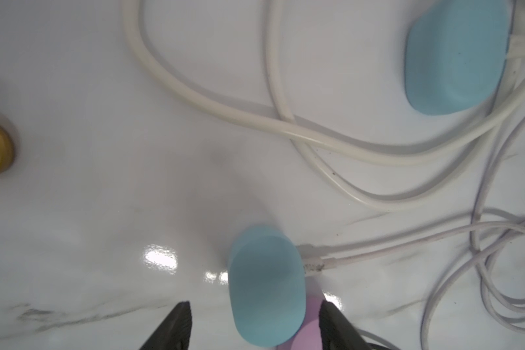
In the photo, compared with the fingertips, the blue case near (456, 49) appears higher.
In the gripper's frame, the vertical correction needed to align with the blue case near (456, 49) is 97 mm up.
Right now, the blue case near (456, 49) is 152 mm from the gripper tips.
